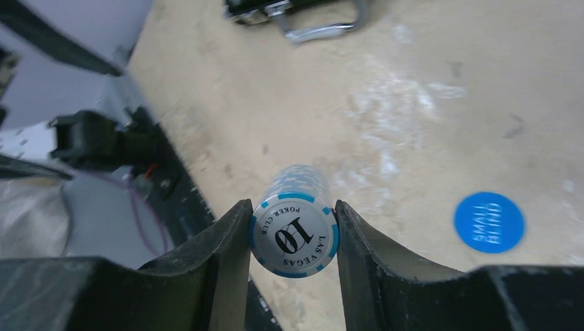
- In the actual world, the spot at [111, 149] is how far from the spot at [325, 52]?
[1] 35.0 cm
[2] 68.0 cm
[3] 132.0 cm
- [1] 35.0 cm
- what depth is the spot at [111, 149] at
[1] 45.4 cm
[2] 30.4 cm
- [1] 45.4 cm
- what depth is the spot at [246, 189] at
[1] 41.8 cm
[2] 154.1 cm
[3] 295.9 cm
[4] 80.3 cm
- [1] 41.8 cm
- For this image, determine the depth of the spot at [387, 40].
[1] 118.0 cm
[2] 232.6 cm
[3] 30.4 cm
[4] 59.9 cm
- [3] 30.4 cm
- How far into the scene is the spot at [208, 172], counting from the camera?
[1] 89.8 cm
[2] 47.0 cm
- [2] 47.0 cm
